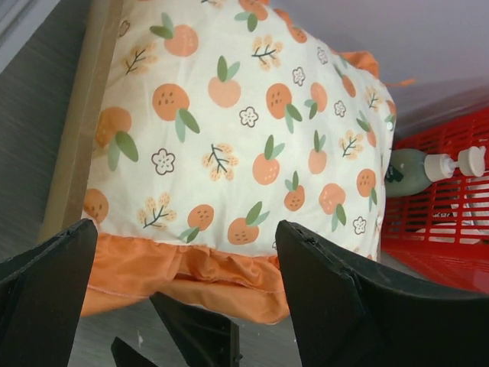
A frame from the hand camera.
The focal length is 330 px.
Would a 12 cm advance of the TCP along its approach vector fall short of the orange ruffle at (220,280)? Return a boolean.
false
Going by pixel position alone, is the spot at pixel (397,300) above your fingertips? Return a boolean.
false
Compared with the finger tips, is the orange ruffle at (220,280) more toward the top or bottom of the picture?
bottom
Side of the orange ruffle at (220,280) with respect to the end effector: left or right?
right
